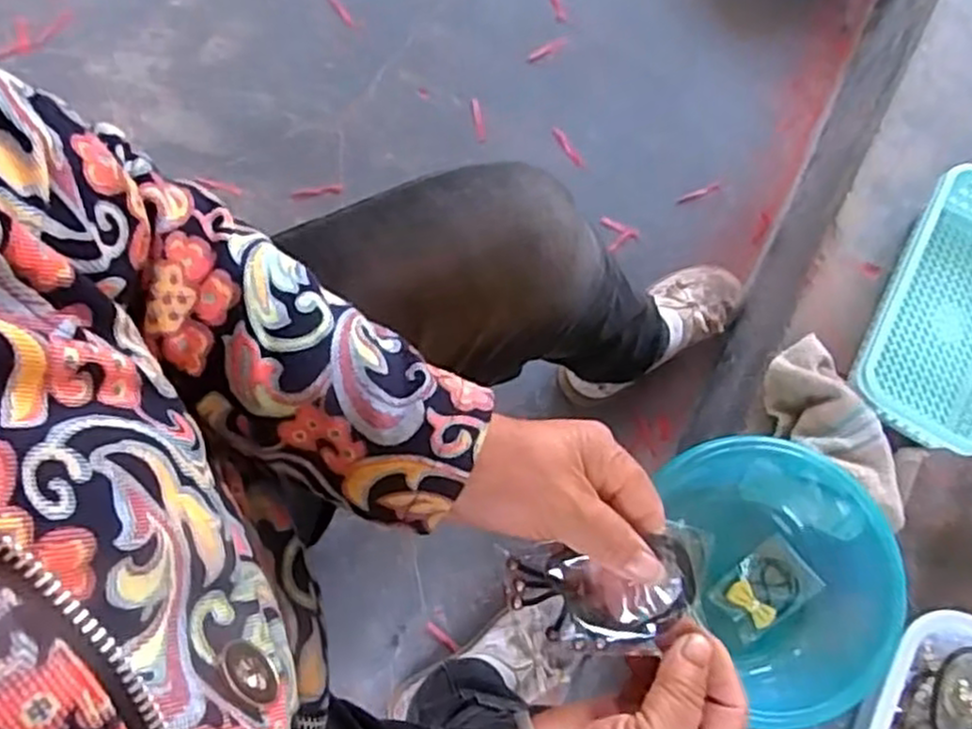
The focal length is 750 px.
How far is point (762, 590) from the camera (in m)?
0.65
